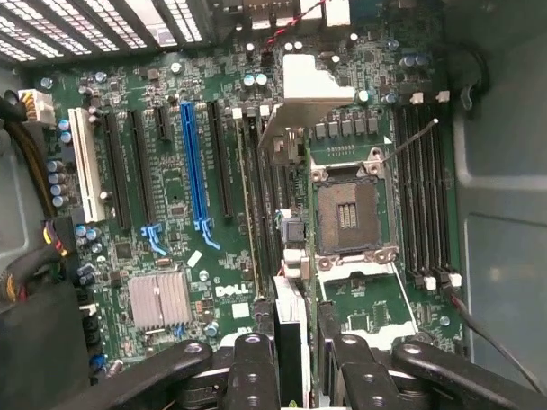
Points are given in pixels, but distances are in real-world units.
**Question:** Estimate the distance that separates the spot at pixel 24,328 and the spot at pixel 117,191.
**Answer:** 11.0 centimetres

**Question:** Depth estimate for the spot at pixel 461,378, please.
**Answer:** 8.6 centimetres

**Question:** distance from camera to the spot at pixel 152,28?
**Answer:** 23.5 centimetres

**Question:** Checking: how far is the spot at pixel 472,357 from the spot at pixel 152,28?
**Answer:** 35.3 centimetres

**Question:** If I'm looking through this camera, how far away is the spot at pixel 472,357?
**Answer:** 29.1 centimetres

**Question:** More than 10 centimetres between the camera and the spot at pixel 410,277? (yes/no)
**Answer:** Yes

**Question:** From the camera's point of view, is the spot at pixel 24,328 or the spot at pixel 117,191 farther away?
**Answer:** The spot at pixel 117,191

